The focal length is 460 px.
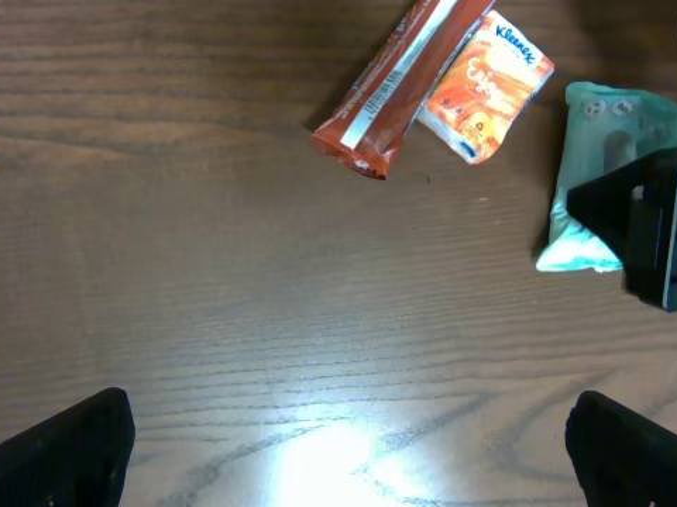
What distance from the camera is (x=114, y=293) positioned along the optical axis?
0.27m

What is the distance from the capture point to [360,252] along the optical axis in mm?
288

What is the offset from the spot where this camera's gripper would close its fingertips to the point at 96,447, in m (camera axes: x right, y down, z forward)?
(-0.047, 0.003, -0.008)

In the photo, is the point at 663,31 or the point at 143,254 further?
the point at 663,31

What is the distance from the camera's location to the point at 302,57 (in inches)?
11.11

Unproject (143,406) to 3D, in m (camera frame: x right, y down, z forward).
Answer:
(-0.118, 0.092, 0.277)

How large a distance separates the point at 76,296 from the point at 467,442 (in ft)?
0.85

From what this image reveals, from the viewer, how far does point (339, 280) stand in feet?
0.94

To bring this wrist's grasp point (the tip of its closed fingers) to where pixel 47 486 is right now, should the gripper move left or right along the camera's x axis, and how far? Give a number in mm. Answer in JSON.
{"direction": "left", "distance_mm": 48}

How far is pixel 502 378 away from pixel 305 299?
5.52 inches

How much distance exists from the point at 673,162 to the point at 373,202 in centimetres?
15.6

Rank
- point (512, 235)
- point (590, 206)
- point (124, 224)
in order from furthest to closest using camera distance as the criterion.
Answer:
point (512, 235), point (124, 224), point (590, 206)

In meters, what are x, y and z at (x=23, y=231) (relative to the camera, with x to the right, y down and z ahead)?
(-0.184, -0.013, 0.268)

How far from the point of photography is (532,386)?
301mm

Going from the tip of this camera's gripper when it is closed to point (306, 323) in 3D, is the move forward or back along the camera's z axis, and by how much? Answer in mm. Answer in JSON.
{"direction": "forward", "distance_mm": 190}

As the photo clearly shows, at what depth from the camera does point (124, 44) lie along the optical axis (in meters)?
0.27

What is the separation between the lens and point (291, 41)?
0.28 meters

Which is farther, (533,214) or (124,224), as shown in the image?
(533,214)

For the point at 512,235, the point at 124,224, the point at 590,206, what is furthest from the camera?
the point at 512,235

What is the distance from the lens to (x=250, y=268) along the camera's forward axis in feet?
0.92

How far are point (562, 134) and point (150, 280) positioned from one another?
27.9 centimetres

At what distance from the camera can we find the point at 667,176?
0.584 ft

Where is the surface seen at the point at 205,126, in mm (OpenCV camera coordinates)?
(-80, -77, 277)

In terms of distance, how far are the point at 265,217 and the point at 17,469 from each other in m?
0.22

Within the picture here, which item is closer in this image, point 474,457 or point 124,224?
point 124,224

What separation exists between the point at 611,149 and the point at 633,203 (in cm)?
10.1

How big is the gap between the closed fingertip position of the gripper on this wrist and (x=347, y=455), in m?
0.22
